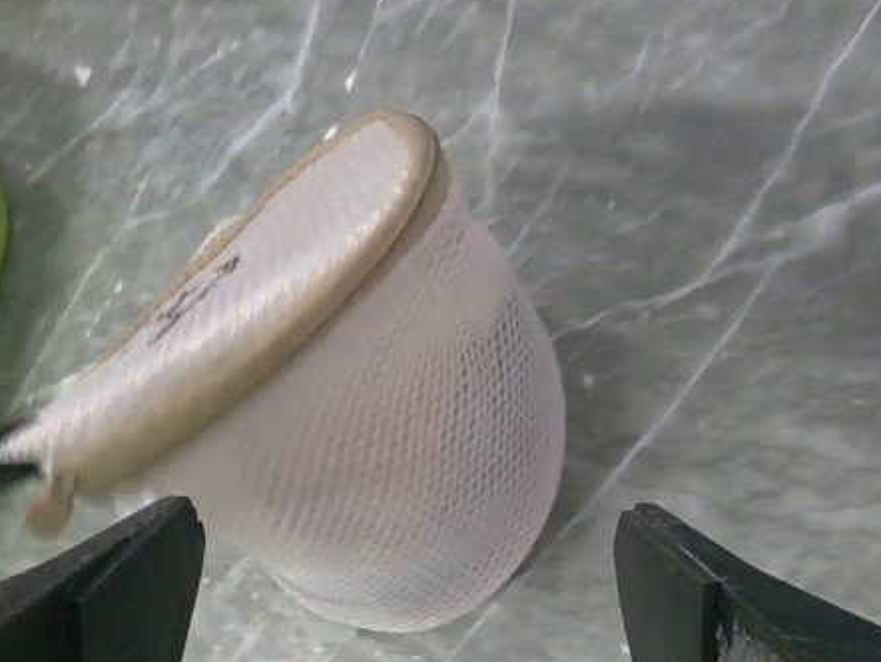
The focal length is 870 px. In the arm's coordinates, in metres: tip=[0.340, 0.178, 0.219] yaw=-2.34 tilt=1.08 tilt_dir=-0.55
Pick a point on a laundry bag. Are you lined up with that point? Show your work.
Laundry bag: pixel (327, 395)
Where the gripper would land, going straight down: (634, 543)
Gap right in the image ≈ -0.048 m
Gap up in the image ≈ 0.035 m
Image right, in the arm's axes = (cos(yaw), sin(yaw)) = (cos(-2.34), sin(-2.34)) = (-0.696, -0.718)
Image up, in the arm's axes = (-sin(yaw), cos(yaw)) = (0.718, -0.696)
Move = gap right × image right + gap up × image up = -0.048 × (-0.696, -0.718) + 0.035 × (0.718, -0.696) = (0.059, 0.010) m
Target = tip + move = (0.340, 0.178) + (0.059, 0.010) = (0.399, 0.188) m
Length of the move = √(0.059² + 0.010²) = 0.060 m
Lined up (within 0.02 m)? 0.060 ≥ 0.02, so no
